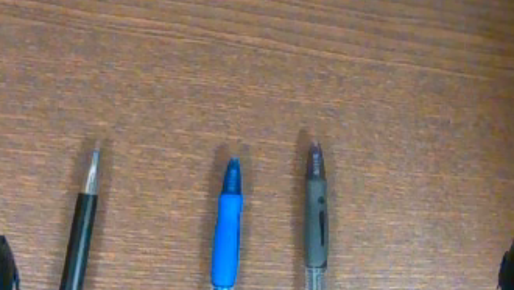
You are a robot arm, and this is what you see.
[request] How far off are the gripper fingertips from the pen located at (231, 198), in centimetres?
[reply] 13.9 centimetres
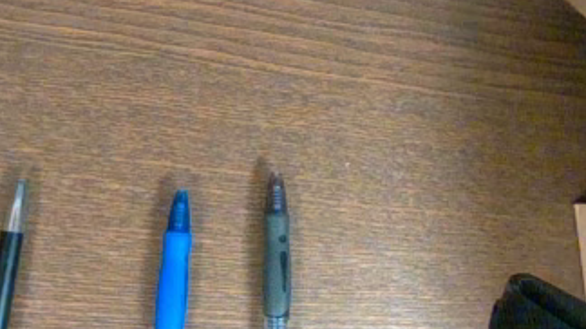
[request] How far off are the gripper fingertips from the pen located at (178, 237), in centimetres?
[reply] 13.9 centimetres
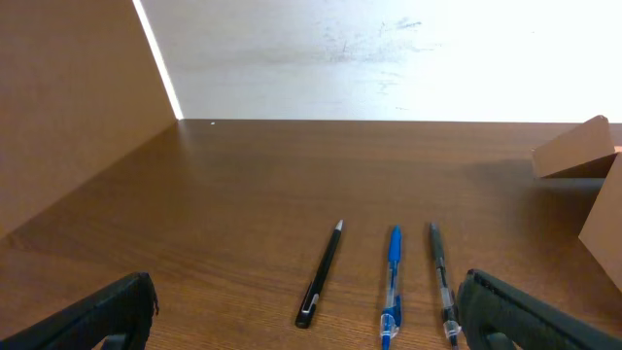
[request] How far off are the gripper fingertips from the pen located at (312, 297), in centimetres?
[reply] 21.0 centimetres
